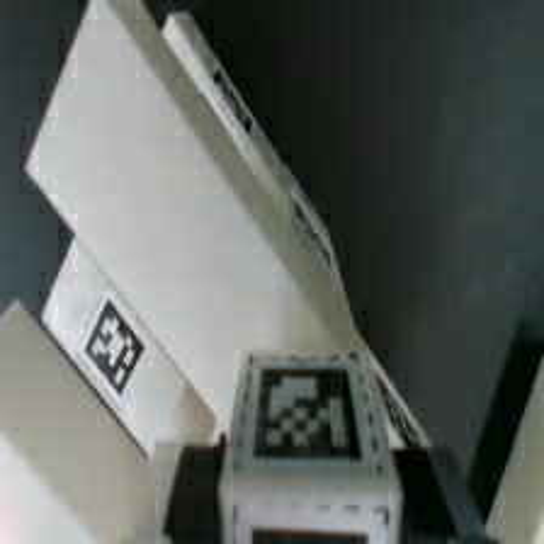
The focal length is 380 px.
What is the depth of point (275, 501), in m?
0.062
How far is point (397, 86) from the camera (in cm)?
18.6
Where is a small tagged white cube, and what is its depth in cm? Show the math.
Location: (309, 457)
Endpoints: (227, 448), (387, 448)
Apparent span = 387 - 227 = 160 px
Physical span ≈ 2.8 cm
Depth = focal length * physical span / apparent span = 380 * 2.8 / 160 = 6.7 cm
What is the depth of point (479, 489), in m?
0.226
